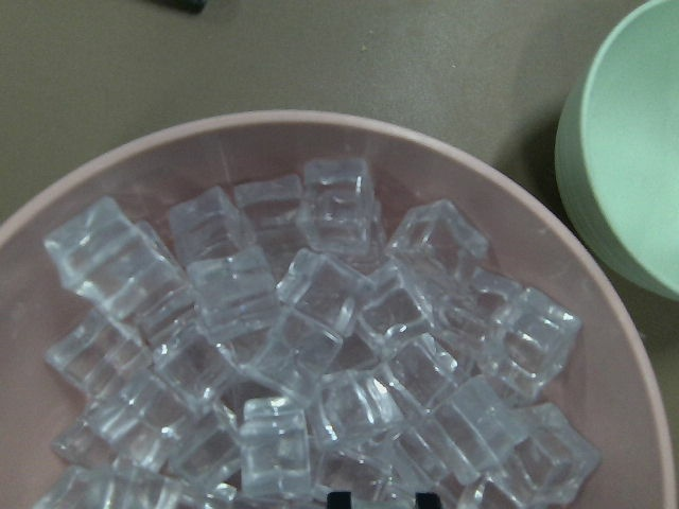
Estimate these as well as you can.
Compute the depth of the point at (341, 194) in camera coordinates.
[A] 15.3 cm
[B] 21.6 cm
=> A
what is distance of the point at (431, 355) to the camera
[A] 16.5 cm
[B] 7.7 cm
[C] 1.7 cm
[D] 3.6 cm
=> A
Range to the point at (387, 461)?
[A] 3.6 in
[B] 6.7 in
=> B
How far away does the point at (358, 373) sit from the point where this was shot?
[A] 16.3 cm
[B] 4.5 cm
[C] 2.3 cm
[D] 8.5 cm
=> A
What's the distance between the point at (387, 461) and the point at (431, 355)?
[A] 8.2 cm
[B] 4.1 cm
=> B
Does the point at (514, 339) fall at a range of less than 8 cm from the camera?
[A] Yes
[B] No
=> B
